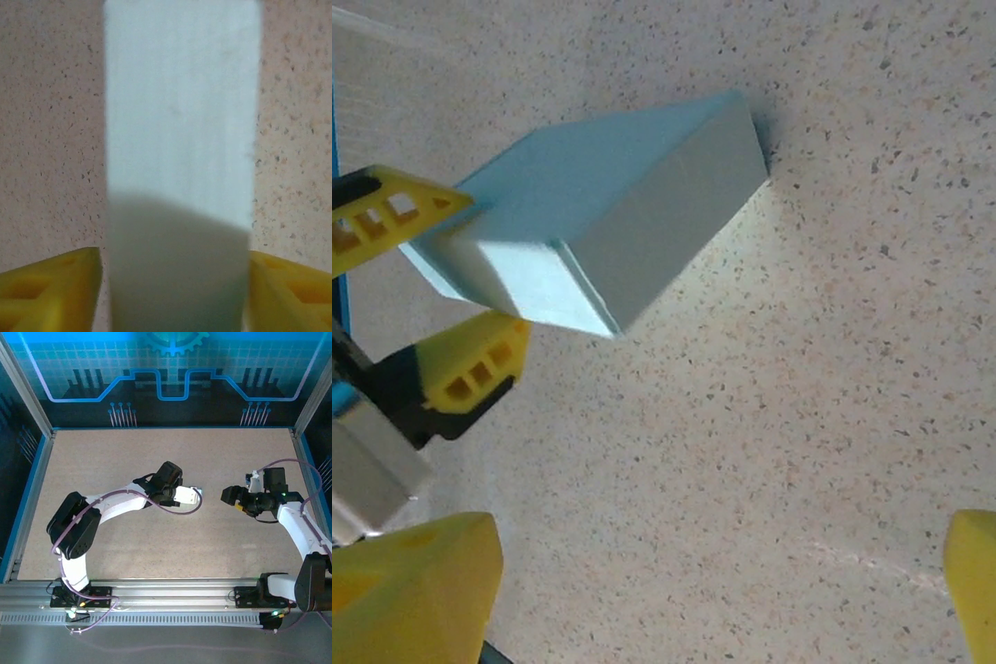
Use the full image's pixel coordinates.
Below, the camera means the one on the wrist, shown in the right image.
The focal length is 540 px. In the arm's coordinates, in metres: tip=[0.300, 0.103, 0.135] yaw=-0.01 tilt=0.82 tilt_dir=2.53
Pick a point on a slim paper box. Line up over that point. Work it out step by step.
Slim paper box: at (601, 206)
Spot straight below the gripper: (961, 426)
Offset right in the picture ≈ -0.083 m
Offset up in the picture ≈ 0.075 m
Picture right, in the arm's axes = (cos(yaw), sin(yaw)) = (cos(-0.01), sin(-0.01)) = (1.000, -0.010)
Picture up, in the arm's axes = (-sin(yaw), cos(yaw)) = (0.010, 1.000)
Move = offset right × picture right + offset up × picture up = -0.083 × (1.000, -0.010) + 0.075 × (0.010, 1.000) = (-0.082, 0.076) m
Goal = tip + move = (0.300, 0.103) + (-0.082, 0.076) = (0.218, 0.179) m
Length of the move = √((-0.082)² + 0.076²) = 0.112 m
Lined up already (within 0.02 m)? 0.112 ≥ 0.02, so no
